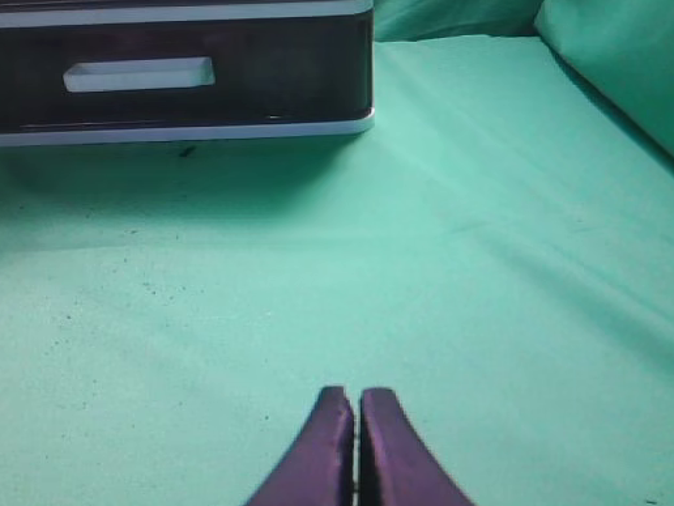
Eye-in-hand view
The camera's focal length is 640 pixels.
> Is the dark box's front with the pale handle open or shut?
It appears to be shut.
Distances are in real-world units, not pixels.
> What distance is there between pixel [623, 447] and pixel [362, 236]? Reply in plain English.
The estimated distance from pixel [362, 236] to pixel [623, 447] is 194 millimeters.
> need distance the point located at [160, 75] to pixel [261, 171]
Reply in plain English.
Straight-line distance, the point located at [160, 75] to pixel [261, 171]: 97 millimeters.
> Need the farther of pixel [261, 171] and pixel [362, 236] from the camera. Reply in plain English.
From the camera's viewpoint, the farther of pixel [261, 171] and pixel [362, 236] is pixel [261, 171].
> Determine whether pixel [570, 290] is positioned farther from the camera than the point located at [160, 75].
no
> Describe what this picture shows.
A dark box-like unit with light trim and a pale handle sits on a green cloth, with the tips of a dark gripper visible at the bottom.
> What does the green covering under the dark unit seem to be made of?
Fabric or cloth
